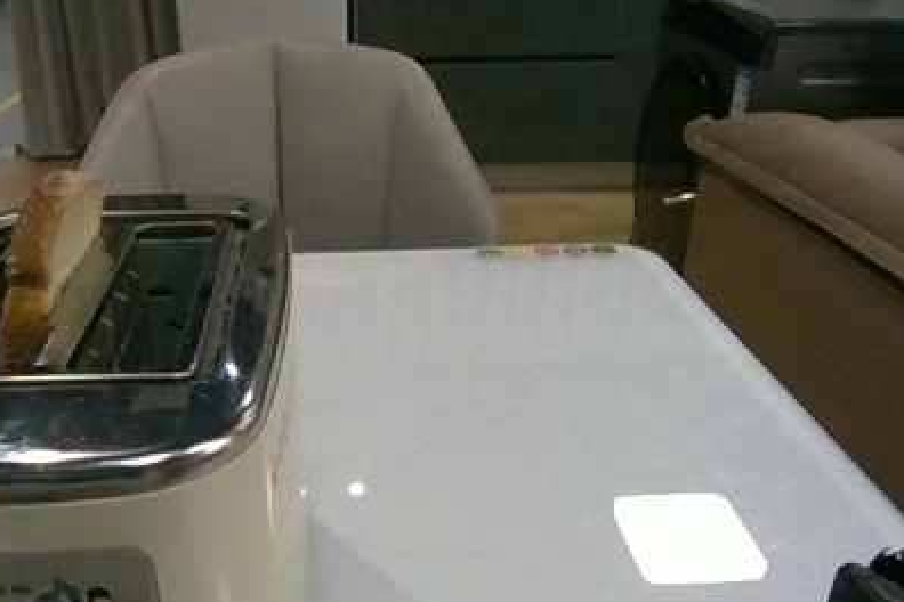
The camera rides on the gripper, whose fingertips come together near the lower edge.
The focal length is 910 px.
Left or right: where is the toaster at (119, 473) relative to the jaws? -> left
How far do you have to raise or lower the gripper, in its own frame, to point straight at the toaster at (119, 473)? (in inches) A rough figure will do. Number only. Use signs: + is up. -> -3
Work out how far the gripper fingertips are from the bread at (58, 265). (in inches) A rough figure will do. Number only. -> 11
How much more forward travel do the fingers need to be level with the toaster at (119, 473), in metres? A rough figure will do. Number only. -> 0.13
